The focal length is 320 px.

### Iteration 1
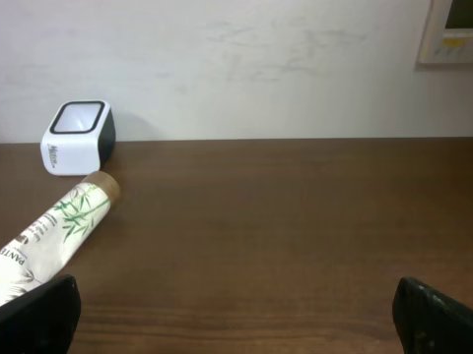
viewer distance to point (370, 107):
605 millimetres.
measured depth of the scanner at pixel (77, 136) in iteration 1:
492 millimetres.
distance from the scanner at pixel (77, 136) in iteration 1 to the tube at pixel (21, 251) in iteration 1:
246 millimetres.

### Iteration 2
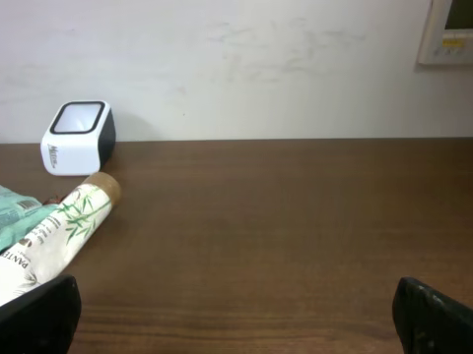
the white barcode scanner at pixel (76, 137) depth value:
492 millimetres.
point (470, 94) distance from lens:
595 millimetres.
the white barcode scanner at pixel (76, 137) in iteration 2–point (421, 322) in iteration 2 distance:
515 millimetres.
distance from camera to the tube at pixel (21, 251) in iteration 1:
289 millimetres.

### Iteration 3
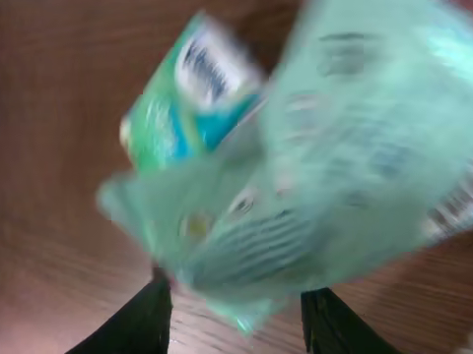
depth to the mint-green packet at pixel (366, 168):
85 millimetres.

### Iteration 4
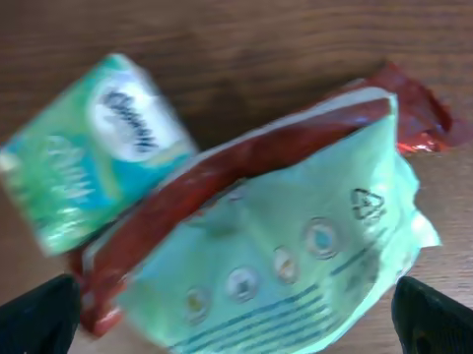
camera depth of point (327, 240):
96 millimetres.
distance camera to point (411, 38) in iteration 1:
546 millimetres.
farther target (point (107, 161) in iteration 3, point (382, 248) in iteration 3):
Point (107, 161) in iteration 3.
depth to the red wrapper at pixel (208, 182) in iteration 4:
121 millimetres.
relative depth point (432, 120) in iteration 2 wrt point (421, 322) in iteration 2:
537 millimetres.
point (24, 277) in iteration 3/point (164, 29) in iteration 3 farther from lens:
Point (24, 277) in iteration 3.
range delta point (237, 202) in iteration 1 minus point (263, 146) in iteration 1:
-165 millimetres.
